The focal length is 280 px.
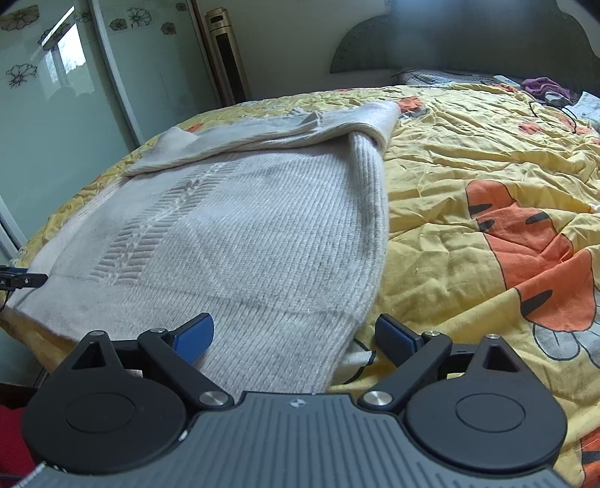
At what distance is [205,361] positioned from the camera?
0.15m

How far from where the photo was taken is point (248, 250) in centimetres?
21.5

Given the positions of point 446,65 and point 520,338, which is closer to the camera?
point 520,338

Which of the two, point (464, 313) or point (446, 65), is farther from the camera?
point (446, 65)

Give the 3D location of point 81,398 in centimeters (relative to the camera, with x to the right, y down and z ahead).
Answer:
(-5.1, 3.5, 4.4)

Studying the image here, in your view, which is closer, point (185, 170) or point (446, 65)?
point (185, 170)

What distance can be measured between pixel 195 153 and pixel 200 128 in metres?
0.35

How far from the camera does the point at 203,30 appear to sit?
1.32 m

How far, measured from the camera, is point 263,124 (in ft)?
1.57

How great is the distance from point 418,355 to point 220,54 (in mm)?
1702

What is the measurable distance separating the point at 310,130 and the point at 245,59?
146.5 centimetres

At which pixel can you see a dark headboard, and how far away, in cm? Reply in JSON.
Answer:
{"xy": [468, 40], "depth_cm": 99.8}

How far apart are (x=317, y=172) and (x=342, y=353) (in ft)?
0.70

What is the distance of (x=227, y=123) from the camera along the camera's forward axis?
671mm

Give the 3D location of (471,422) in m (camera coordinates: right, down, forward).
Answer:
(0.037, 0.036, 0.042)

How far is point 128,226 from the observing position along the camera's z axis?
285mm

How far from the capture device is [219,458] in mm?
38

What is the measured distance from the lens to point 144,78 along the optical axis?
3.406ft

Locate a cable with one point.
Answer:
(547,103)
